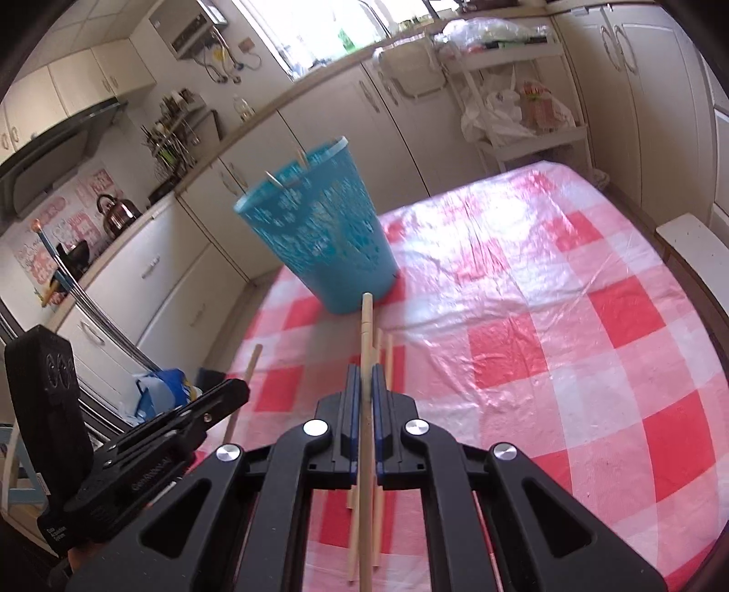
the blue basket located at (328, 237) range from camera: 9.3 in
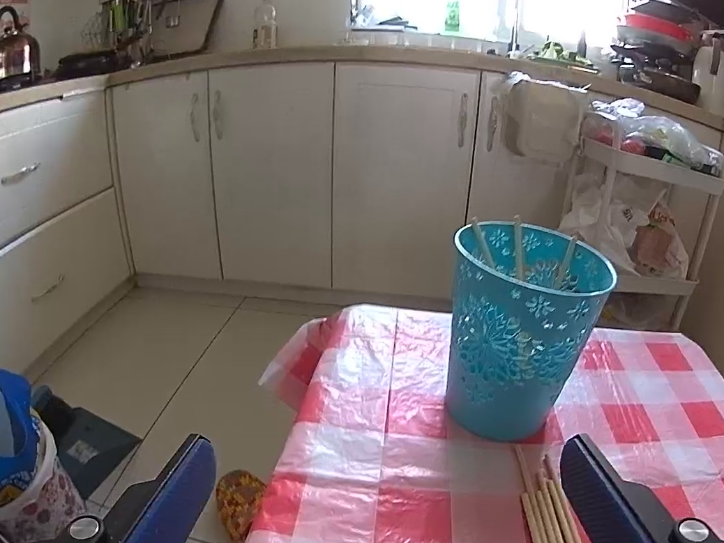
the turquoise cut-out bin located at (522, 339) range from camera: 11.4 in
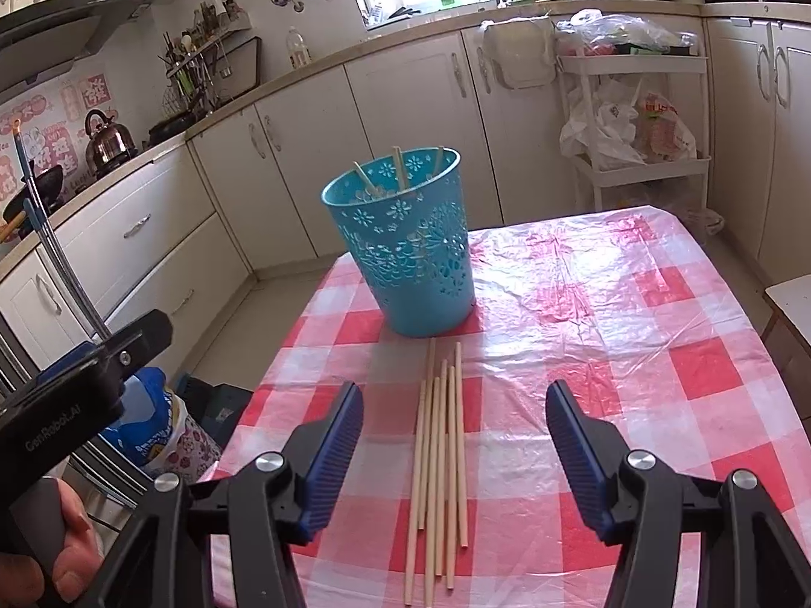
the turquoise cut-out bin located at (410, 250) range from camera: 11.8 in
